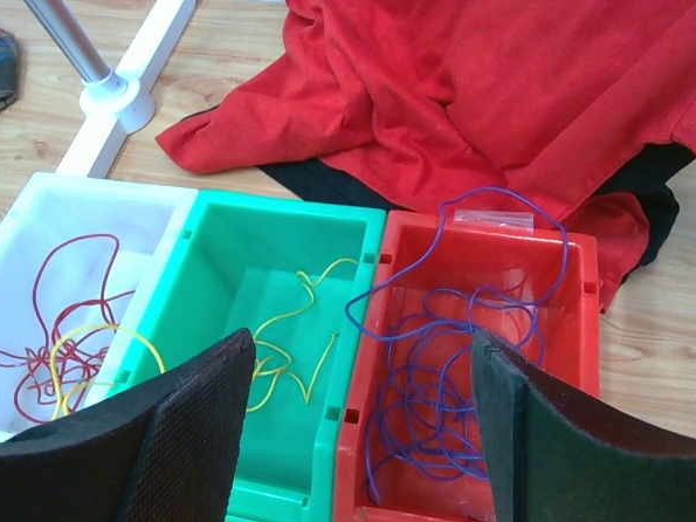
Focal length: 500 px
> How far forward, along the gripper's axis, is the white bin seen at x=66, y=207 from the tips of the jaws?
Something like 17.0 cm.
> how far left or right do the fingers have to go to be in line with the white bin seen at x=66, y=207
Close to 20.8 cm to the left.
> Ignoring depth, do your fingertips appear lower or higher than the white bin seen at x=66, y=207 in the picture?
In the picture, the fingertips appear lower than the white bin seen at x=66, y=207.
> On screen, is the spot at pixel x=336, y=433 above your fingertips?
No.
